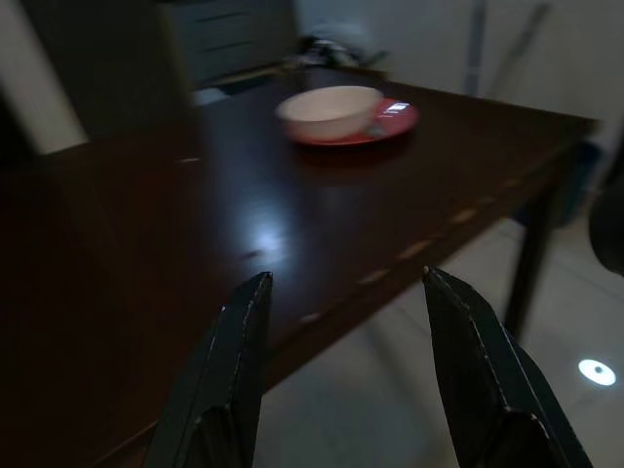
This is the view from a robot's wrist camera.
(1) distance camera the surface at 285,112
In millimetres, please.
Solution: The surface at 285,112 is at a depth of 614 mm.
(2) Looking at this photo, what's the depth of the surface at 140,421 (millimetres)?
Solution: From where the picture was taken, the surface at 140,421 is about 277 mm away.
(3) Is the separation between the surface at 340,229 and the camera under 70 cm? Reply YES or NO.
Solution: YES
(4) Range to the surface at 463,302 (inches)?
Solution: The surface at 463,302 sits 3 in from the camera.
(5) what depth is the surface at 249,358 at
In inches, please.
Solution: The surface at 249,358 has a depth from the camera of 3 in.
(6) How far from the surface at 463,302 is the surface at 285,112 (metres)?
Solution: The distance from the surface at 285,112 to the surface at 463,302 is 0.57 m.
